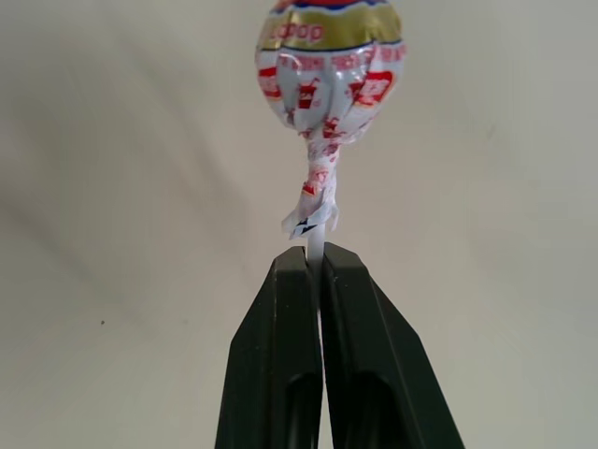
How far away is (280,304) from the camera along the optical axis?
0.069 meters

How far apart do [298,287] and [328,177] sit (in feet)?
0.104

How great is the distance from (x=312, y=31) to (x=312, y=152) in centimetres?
2.7

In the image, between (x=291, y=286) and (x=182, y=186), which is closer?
(x=291, y=286)

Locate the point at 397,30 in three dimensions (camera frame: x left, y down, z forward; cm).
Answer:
(-2.4, -4.4, 8.5)

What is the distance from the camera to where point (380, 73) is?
0.269 feet

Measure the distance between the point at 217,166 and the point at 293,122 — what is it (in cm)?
6.7

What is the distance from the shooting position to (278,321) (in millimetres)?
65

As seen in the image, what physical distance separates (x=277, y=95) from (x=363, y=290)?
0.049 m

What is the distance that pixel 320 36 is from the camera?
0.263ft

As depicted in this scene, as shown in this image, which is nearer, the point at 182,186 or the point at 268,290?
the point at 268,290

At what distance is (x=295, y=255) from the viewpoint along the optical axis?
0.287ft

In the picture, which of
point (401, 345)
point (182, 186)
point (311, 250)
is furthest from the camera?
point (182, 186)

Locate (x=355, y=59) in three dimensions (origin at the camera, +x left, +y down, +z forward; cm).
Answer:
(-1.3, -3.5, 8.0)

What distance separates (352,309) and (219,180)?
0.095 metres

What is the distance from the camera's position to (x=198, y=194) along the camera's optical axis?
0.148 metres

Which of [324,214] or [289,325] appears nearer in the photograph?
[289,325]

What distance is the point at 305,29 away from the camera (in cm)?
8.1

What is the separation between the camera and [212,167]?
14.8cm

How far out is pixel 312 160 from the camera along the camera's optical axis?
9.1 centimetres

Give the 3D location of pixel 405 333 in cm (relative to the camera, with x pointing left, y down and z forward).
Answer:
(-2.0, 2.0, 6.7)

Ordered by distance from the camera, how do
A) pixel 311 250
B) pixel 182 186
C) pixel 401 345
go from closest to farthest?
pixel 401 345, pixel 311 250, pixel 182 186
